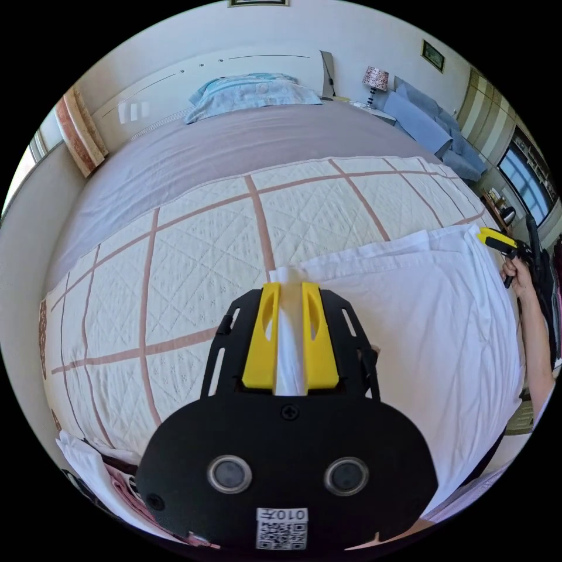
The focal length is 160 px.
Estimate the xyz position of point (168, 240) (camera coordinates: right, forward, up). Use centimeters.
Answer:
(-18.6, 22.2, 7.4)

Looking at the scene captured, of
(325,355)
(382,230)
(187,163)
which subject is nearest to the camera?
(325,355)

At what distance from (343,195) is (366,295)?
184mm

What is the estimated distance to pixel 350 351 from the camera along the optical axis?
0.236ft

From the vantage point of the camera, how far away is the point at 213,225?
0.753 feet

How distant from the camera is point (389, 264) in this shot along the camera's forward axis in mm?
205

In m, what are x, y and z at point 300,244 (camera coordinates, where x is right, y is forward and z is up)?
(0.022, 0.216, 0.057)

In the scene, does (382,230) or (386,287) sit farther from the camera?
(382,230)

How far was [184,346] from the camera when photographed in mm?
168

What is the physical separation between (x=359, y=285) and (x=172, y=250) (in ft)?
0.893

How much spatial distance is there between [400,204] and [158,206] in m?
0.494

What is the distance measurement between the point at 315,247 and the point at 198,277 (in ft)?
0.524

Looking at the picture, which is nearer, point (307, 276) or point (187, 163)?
point (307, 276)

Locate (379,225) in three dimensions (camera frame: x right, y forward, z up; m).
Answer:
(0.158, 0.232, 0.100)

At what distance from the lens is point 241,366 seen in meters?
0.068

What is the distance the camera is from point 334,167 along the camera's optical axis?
29.2 cm

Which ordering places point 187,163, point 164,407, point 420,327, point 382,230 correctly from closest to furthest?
point 164,407 → point 420,327 → point 382,230 → point 187,163

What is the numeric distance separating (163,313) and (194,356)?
0.073 meters

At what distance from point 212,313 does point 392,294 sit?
0.752 ft

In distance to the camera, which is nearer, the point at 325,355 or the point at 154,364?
the point at 325,355

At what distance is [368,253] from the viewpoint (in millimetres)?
211

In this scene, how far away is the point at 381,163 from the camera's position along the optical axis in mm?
316

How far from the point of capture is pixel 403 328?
0.568 feet
